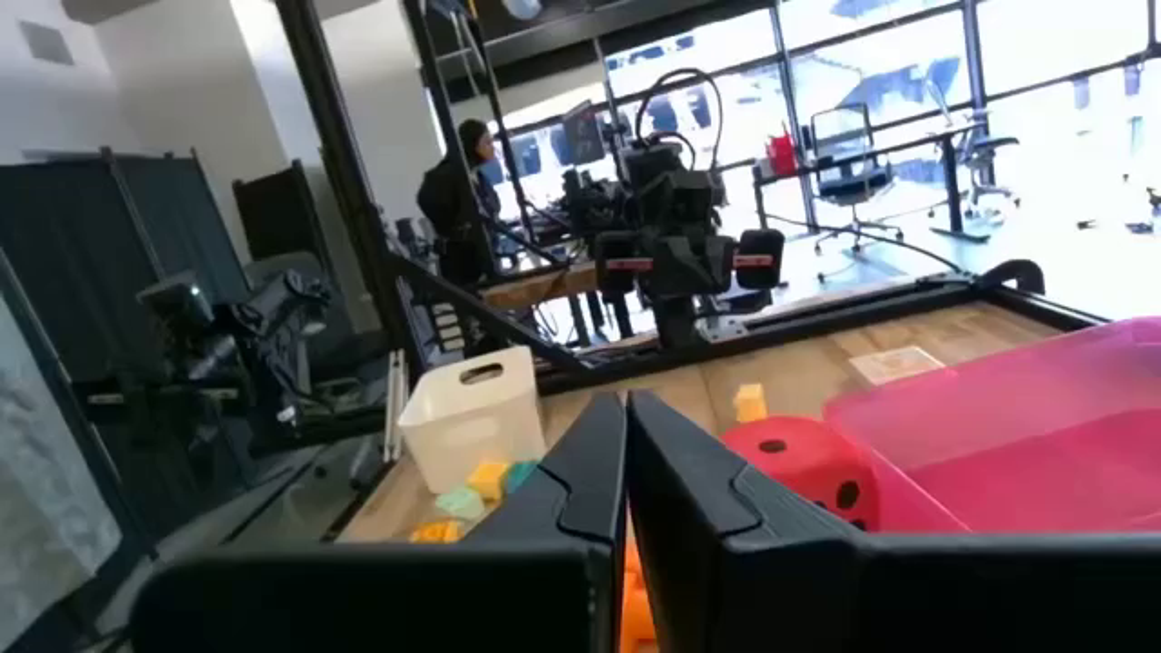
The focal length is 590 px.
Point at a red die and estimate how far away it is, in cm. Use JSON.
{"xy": [788, 445], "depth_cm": 35.2}
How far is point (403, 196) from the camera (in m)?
4.110
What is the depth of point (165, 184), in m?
3.049
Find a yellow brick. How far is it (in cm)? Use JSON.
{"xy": [485, 481], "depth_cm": 54.6}
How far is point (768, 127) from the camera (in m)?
4.186
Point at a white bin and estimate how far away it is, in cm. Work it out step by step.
Pixel: (468, 419)
Edges: (406, 442), (536, 397)
Span in the image = sqrt((536 - 406)^2 + (442 - 397)^2) = 138 px
True span ≈ 13.7 cm
Depth = focal length * true span / span in the image = 590 * 13.7 / 138 = 58.6 cm
